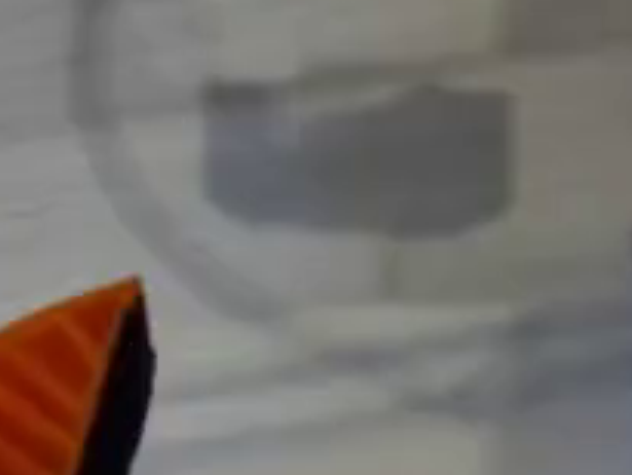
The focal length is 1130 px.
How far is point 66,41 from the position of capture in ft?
1.031

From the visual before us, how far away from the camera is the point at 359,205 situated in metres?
0.325

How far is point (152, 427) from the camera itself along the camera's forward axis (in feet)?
1.146

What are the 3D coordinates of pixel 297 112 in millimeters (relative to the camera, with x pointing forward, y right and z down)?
(317, -5, -35)

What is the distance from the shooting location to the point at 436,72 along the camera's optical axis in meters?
0.312

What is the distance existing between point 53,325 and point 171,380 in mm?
159

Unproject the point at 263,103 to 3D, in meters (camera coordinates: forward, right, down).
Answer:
(0.317, -0.014, -0.037)

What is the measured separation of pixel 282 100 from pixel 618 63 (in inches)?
3.70

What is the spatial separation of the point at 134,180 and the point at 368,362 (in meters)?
0.088

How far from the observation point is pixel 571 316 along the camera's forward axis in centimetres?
33.3

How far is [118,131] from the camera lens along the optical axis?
32.1 cm

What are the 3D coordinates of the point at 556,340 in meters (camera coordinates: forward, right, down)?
(0.335, 0.073, 0.031)

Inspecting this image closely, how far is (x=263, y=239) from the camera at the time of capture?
1.079ft

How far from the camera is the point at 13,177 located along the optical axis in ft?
1.071

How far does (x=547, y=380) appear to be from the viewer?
13.37 inches

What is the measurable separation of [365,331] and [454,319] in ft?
0.089

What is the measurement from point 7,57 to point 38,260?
59 millimetres

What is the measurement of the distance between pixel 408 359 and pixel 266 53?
100mm
